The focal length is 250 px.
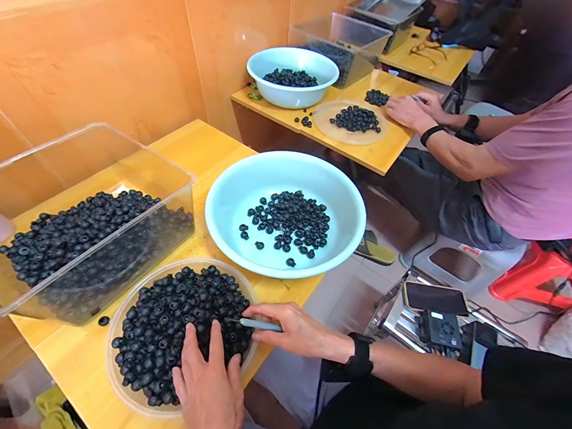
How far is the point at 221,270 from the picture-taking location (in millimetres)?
475

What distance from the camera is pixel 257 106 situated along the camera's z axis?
0.848 metres

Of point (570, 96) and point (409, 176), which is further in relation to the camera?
point (409, 176)

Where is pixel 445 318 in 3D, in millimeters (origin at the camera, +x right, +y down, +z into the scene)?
(389, 255, 613)

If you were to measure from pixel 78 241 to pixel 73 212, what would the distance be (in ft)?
0.378

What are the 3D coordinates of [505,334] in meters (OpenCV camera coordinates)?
(0.566, 0.310, 0.645)

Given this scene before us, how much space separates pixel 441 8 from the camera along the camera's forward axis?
155.1cm

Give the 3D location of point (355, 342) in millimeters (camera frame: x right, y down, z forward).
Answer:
(102, 186, 366)

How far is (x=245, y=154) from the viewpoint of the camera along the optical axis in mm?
728

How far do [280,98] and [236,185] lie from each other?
0.442 m

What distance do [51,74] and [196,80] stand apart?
1.148ft

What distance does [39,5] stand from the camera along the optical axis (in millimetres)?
436

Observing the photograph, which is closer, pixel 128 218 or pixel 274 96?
pixel 128 218

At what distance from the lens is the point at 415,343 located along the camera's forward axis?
0.623 metres

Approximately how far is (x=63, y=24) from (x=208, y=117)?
433mm

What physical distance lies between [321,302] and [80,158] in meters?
0.836

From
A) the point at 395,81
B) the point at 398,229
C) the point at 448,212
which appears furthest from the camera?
the point at 398,229

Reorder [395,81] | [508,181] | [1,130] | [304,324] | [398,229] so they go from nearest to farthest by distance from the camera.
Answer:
[304,324] < [1,130] < [508,181] < [395,81] < [398,229]

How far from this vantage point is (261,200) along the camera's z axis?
60.3 cm

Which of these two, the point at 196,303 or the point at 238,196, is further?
the point at 238,196

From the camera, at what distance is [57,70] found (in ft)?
1.636

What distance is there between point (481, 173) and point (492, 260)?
365 mm

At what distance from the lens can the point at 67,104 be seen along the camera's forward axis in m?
0.538
